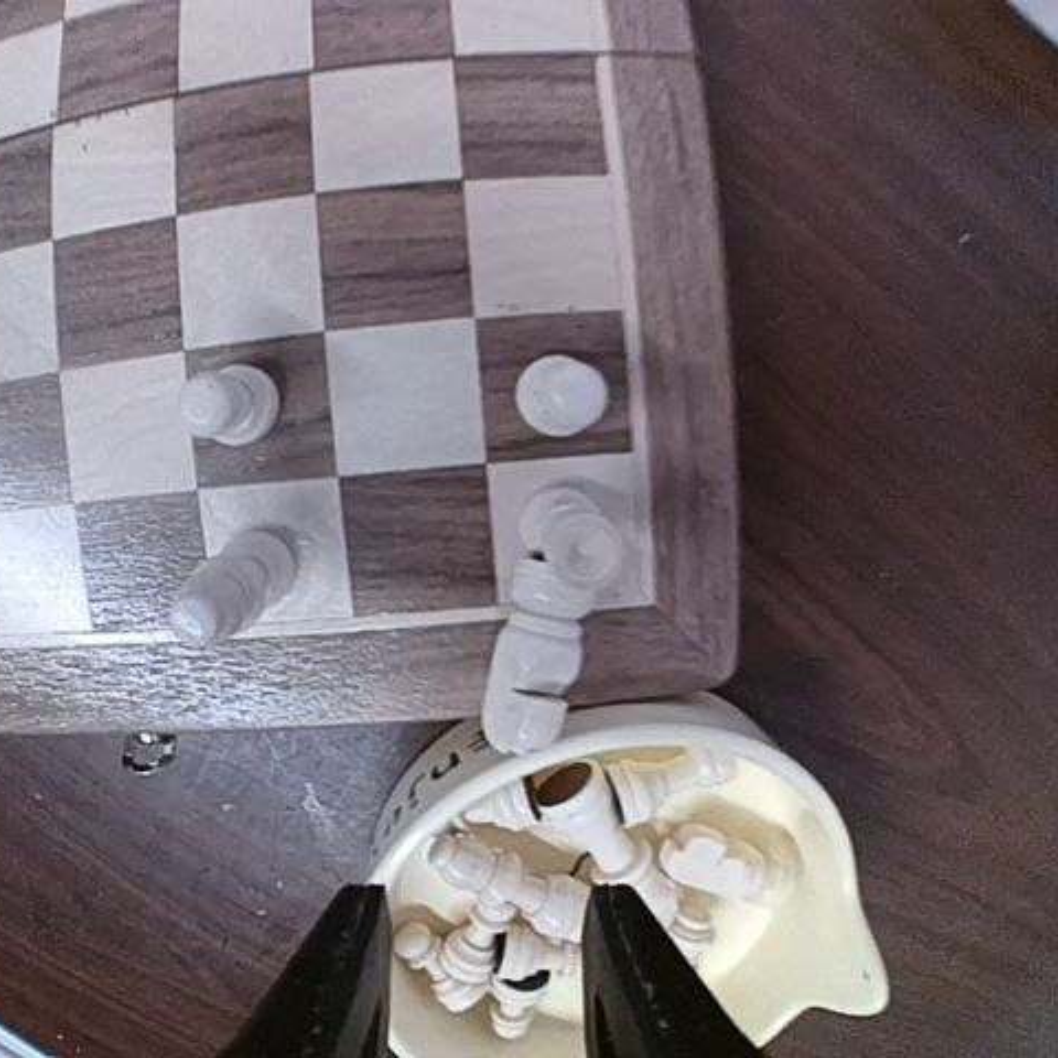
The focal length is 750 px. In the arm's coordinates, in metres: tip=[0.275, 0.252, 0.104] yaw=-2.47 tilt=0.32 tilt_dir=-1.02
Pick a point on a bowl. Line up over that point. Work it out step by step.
Bowl: pixel (799, 957)
Going straight down, the gripper lands at: (473, 754)
Gap right in the picture: about 0.087 m
Gap up in the picture: about -0.073 m
Picture right, in the arm's axes = (cos(yaw), sin(yaw)) = (cos(-2.47), sin(-2.47)) = (-0.783, -0.622)
Picture up, in the arm's axes = (-sin(yaw), cos(yaw)) = (0.622, -0.783)
Move = gap right * picture right + gap up * picture up = 0.087 * (-0.783, -0.622) + (-0.073) * (0.622, -0.783) = (-0.114, 0.003) m
Goal = tip + move = (0.275, 0.252) + (-0.114, 0.003) = (0.161, 0.255) m
Distance to move = sqrt((-0.114)^2 + 0.003^2) = 0.114 m
Lined up already (within 0.02 m)? 0.114 >= 0.02, so no
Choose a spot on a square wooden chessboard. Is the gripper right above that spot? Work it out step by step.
Square wooden chessboard: pixel (38, 210)
Going straight down, the gripper lands at: (473, 754)
Gap right in the picture: about -0.095 m
Gap up in the picture: about 0.122 m
Picture right, in the arm's axes = (cos(yaw), sin(yaw)) = (cos(-2.47), sin(-2.47)) = (-0.783, -0.622)
Picture up, in the arm's axes = (-sin(yaw), cos(yaw)) = (0.622, -0.783)
Move = gap right * picture right + gap up * picture up = -0.095 * (-0.783, -0.622) + 0.122 * (0.622, -0.783) = (0.150, -0.036) m
Goal = tip + move = (0.275, 0.252) + (0.150, -0.036) = (0.425, 0.216) m
Distance to move = sqrt(0.150^2 + (-0.036)^2) = 0.154 m
Lined up (within 0.02 m)? 0.154 >= 0.02, so no
